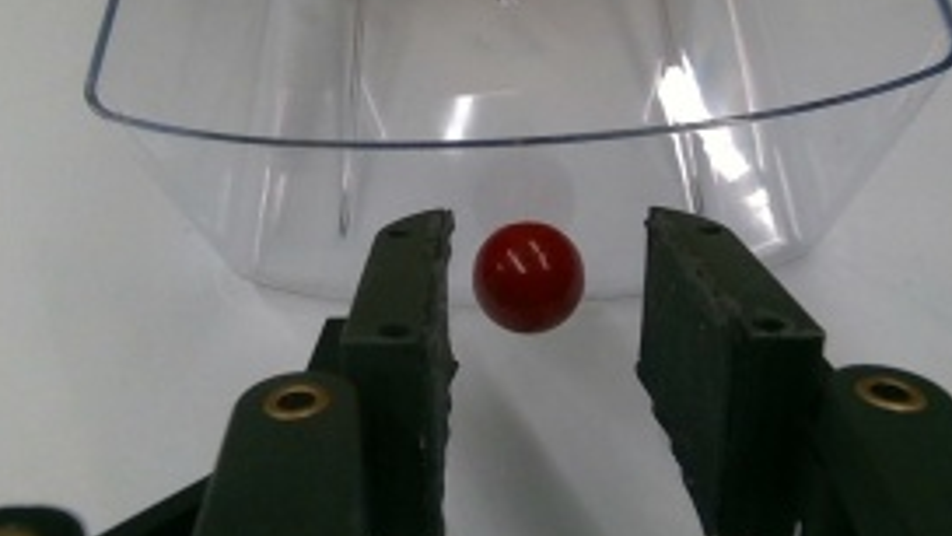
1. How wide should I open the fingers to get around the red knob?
15 mm.
